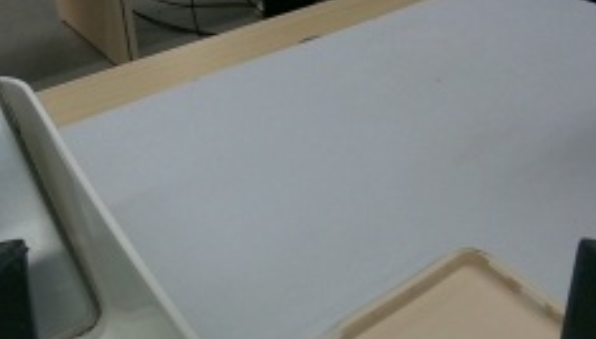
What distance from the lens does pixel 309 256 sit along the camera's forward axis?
295 mm

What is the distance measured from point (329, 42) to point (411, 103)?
11.4cm

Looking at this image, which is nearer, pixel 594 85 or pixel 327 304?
pixel 327 304

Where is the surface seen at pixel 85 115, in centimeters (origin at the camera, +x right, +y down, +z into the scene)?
(-17.0, -4.3, 43.4)

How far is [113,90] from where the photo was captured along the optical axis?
18.39 inches

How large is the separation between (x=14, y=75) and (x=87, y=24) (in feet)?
1.03

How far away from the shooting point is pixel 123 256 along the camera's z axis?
16.4cm

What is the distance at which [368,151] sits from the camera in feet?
1.24

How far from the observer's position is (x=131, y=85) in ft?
1.56

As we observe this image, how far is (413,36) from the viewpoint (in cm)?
51.9

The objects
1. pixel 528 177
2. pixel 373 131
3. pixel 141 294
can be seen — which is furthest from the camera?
pixel 373 131

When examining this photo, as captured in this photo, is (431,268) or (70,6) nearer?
(431,268)

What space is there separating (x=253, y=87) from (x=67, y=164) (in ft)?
0.83

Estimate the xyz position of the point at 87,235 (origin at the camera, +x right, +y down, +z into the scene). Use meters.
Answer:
(-0.084, 0.026, 0.213)

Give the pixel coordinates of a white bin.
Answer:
(149,335)

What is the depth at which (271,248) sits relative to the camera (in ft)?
0.98

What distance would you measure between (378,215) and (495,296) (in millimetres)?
78

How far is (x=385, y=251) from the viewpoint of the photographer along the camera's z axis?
0.30 metres
